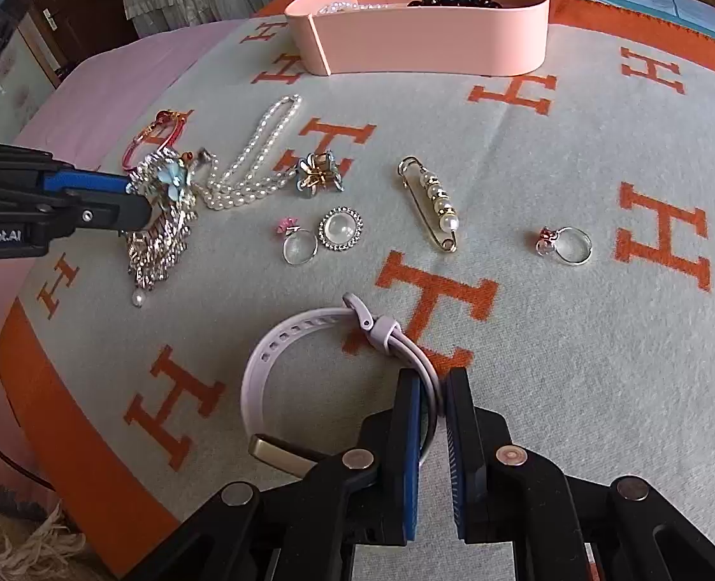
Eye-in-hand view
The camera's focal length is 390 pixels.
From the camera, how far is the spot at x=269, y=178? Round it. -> Around 0.20m.
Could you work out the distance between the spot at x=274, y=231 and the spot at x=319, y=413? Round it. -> Around 0.09m.
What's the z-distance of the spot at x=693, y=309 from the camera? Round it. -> Around 0.11m.
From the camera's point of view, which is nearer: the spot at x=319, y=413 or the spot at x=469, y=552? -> The spot at x=469, y=552.
